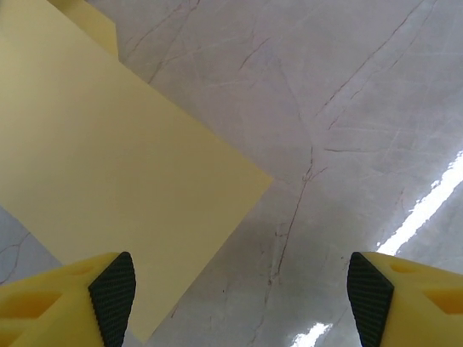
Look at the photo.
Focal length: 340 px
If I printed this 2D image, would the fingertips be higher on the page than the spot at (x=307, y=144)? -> No
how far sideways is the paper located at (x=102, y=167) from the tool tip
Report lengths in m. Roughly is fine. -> Left: 0.05 meters
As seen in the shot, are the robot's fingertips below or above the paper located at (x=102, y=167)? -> Below
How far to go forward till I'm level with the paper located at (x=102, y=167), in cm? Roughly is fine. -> 3 centimeters
